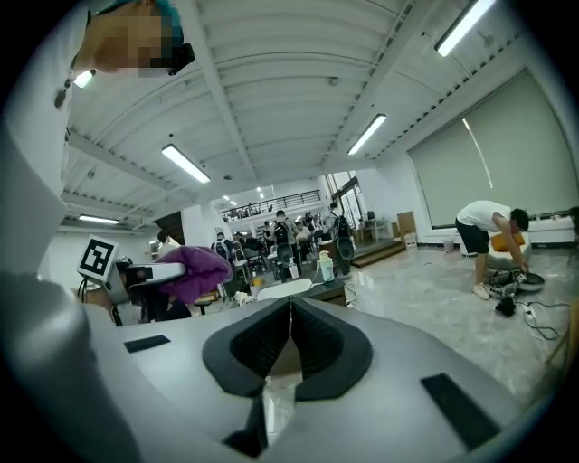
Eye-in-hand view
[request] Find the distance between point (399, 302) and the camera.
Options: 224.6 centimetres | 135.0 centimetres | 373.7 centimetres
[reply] 135.0 centimetres
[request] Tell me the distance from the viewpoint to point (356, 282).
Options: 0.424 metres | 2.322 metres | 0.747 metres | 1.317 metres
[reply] 2.322 metres
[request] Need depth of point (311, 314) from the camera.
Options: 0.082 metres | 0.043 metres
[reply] 0.082 metres
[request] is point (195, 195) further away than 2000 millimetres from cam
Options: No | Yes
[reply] Yes
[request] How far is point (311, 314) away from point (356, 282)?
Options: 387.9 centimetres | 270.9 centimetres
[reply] 270.9 centimetres
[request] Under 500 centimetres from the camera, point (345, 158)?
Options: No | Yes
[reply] Yes
